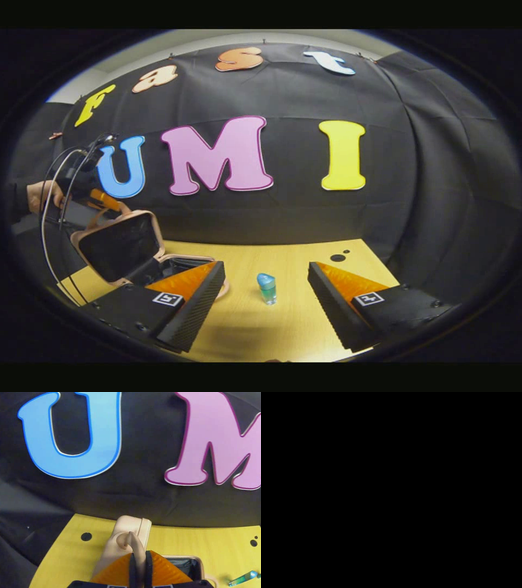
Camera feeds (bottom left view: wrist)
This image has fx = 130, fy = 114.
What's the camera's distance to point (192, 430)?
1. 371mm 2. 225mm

2.

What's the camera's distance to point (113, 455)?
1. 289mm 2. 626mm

1.

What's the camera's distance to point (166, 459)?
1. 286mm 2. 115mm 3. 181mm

1.

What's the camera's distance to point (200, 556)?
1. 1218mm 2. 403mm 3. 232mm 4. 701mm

2.

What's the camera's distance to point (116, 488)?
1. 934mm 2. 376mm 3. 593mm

2.

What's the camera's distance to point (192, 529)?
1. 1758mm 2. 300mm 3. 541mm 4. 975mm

3.

